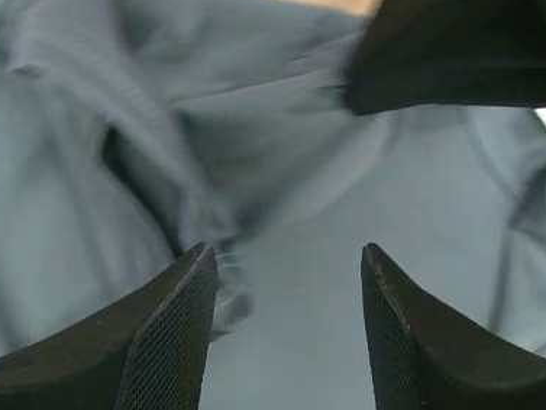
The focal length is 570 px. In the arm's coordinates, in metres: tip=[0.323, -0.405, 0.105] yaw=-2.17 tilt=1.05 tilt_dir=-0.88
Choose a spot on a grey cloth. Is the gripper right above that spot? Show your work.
Grey cloth: pixel (60, 128)
Where the gripper would land: (199, 254)
Error right in the picture: about -0.053 m
Error up in the picture: about 0.046 m
Picture right, in the arm's axes = (cos(yaw), sin(yaw)) = (cos(-2.17), sin(-2.17)) = (-0.564, -0.826)
Picture up, in the arm's axes = (-sin(yaw), cos(yaw)) = (0.826, -0.564)
Move = error right * picture right + error up * picture up = -0.053 * (-0.564, -0.826) + 0.046 * (0.826, -0.564) = (0.068, 0.018) m
New position = tip + move = (0.323, -0.405) + (0.068, 0.018) = (0.391, -0.387) m
Length of the move = sqrt(0.068^2 + 0.018^2) = 0.070 m
Lined up (within 0.02 m)? 0.070 >= 0.02, so no
